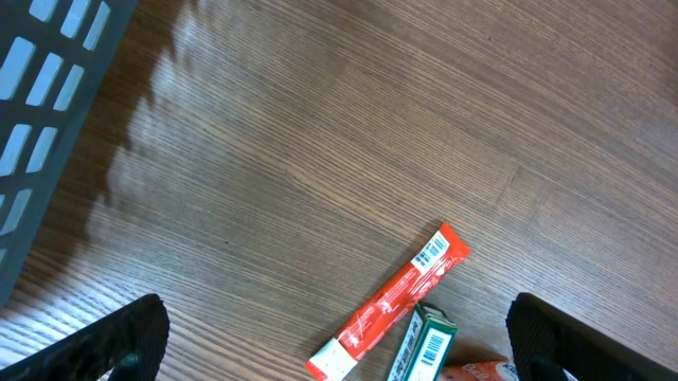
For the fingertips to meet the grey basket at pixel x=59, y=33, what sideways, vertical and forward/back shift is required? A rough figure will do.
128 mm to the left; 69 mm up; 101 mm forward.

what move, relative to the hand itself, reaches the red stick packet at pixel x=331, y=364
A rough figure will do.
6 mm to the left; 161 mm down; 105 mm forward.

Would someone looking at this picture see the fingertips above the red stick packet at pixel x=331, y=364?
Yes.

